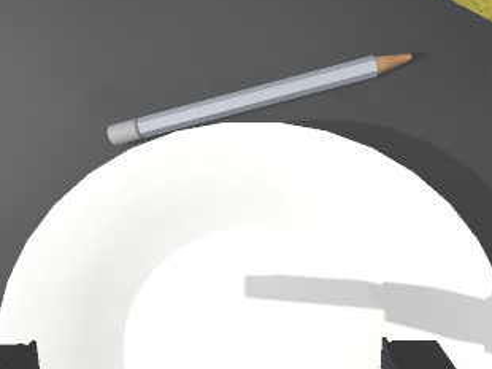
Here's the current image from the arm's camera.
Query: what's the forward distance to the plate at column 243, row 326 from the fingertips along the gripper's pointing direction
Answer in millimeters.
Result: 60 mm along the approach axis.
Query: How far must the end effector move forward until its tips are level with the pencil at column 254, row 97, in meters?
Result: About 0.060 m, forward only.
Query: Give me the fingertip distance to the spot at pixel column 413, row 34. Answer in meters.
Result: That's about 0.132 m.
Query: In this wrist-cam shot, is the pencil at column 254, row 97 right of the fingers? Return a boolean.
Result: True
